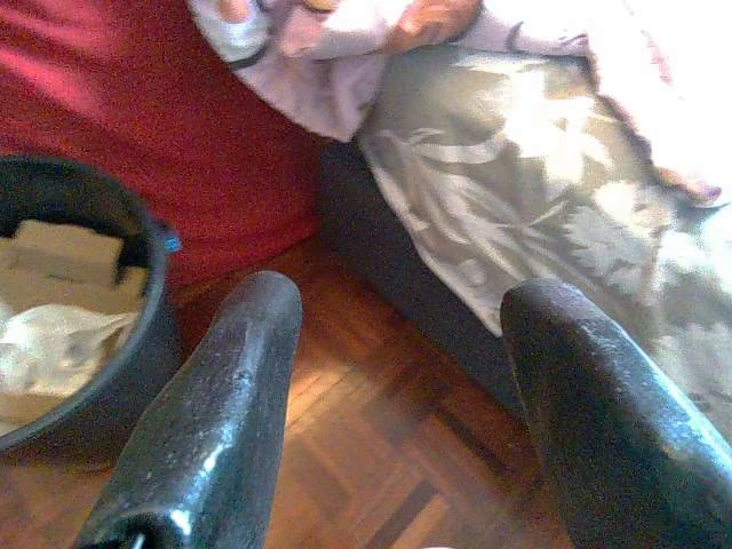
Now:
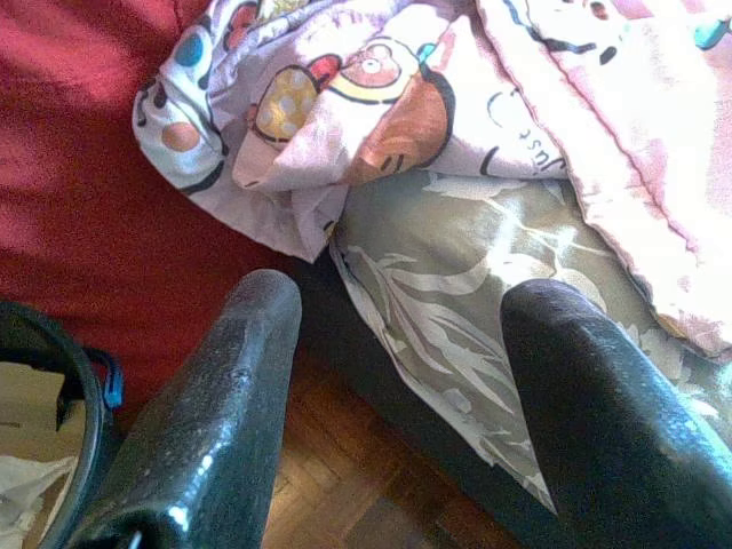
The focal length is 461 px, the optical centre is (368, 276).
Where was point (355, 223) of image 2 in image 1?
[389, 100]
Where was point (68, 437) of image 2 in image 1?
[126, 296]
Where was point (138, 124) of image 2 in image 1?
out of view
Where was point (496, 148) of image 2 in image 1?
[522, 22]
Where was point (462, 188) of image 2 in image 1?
[490, 62]
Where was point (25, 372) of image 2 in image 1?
[89, 235]
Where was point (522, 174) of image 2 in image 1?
[545, 50]
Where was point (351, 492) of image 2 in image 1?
[369, 373]
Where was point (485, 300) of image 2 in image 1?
[503, 168]
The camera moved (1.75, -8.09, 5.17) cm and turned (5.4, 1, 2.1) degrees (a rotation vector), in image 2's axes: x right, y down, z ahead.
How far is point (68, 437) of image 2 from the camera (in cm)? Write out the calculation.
Same point in image 1: (126, 296)
Lens distortion: small
Without the rotation = (126, 296) rotated by (-5.4, -1, -2.1) degrees = (115, 349)
Disparity in y = 349 − 437 = -88 px
Pixels from centre = 349 − 276 = 73 px
Depth = (focal length × move down − pixels from centre × move ahead) ÷ disparity = (461 × (-8.09) − 73 × 5.17) ÷ (-88) = (-3729.49 − 377.41) ÷ (-88) = -4106.9 ÷ (-88) = 46.7 cm
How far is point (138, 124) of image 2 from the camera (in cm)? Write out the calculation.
Same point in image 1: out of view, so can't triangulate
Depth ≈ 36.6 cm
